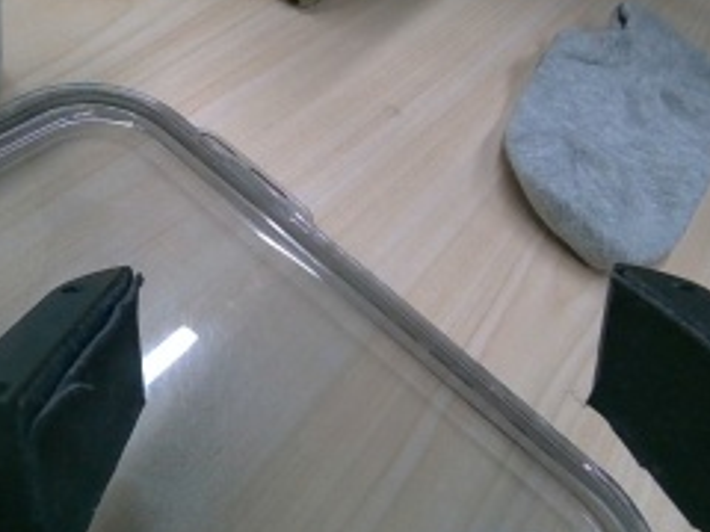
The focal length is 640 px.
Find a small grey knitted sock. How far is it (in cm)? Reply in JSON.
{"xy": [622, 122], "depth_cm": 24.4}
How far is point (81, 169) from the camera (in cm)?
16.6
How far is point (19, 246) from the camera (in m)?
0.150
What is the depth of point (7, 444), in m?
0.061
